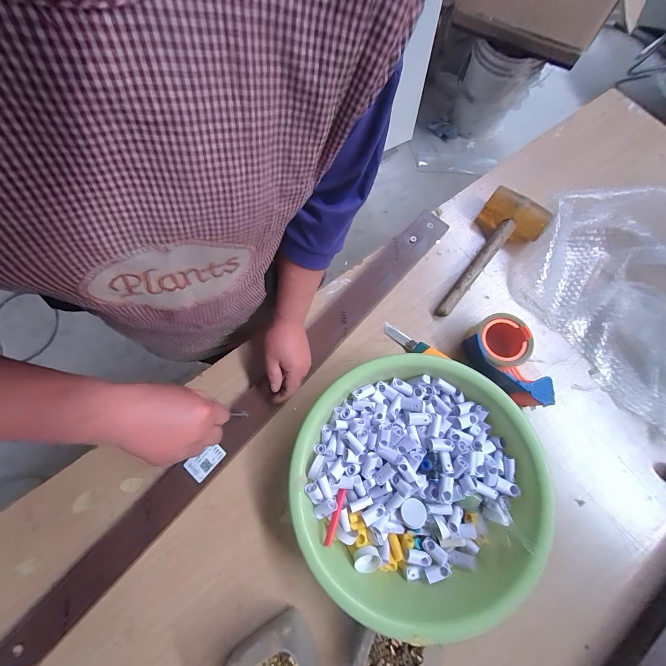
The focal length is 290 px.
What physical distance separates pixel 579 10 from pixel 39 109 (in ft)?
5.470

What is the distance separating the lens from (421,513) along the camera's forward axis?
0.414 meters

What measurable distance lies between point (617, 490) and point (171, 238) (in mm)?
710

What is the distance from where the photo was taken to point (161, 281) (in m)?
0.248

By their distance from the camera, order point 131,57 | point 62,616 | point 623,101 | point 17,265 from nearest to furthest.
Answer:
point 131,57 → point 17,265 → point 62,616 → point 623,101

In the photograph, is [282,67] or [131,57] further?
[282,67]

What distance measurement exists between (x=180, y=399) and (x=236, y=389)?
0.765 ft

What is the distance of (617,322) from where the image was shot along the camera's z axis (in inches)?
20.62

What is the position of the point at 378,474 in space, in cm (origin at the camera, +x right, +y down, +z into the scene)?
(6.5, 20.3, 42.2)

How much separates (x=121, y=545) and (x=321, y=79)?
658 mm

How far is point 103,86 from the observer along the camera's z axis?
13.0 centimetres

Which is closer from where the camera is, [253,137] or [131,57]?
[131,57]

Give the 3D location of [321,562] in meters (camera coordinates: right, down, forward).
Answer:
(-0.015, 0.294, 0.378)

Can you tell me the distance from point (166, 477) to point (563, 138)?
1079mm

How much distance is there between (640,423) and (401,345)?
43.0cm

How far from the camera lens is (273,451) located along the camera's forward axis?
0.506 metres

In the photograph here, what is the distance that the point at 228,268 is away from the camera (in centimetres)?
27.5

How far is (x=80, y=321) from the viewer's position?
1454mm

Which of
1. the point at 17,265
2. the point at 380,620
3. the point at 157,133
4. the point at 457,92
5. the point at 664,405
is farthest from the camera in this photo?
the point at 457,92

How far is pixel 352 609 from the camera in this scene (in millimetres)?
363

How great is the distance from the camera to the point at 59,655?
0.433 metres

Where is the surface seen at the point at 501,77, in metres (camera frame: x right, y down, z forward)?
(0.740, -1.122, 1.292)
